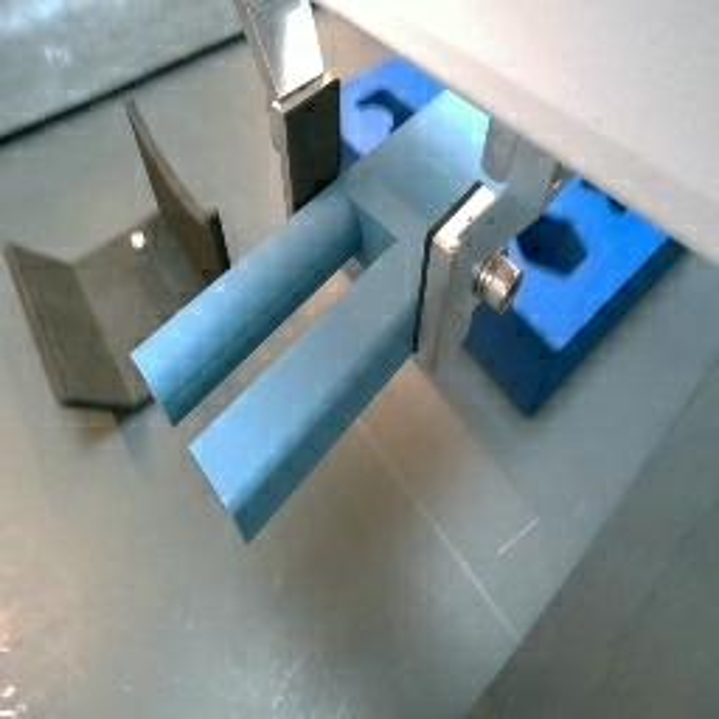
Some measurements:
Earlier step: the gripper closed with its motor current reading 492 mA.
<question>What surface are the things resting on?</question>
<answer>A scuffed grey metallic surface</answer>
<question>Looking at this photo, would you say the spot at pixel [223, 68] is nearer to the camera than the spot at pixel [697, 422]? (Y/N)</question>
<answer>N</answer>
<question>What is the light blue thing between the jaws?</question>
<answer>It is a fork-shaped part with two parallel prongs.</answer>
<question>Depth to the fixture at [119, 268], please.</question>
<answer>31.5 cm</answer>
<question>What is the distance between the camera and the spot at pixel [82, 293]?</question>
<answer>30.2 cm</answer>
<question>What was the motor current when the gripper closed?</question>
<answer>492 mA</answer>
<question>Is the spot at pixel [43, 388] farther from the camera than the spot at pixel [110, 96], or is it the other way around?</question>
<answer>The spot at pixel [110, 96]</answer>
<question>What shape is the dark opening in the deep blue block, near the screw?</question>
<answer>Hexagonal</answer>
